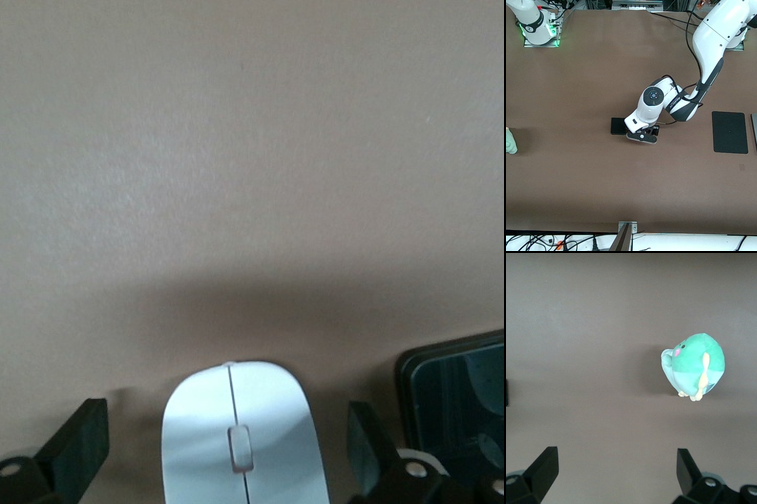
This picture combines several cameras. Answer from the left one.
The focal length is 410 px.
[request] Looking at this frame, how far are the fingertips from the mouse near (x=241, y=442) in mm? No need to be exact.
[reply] Approximately 15 mm.
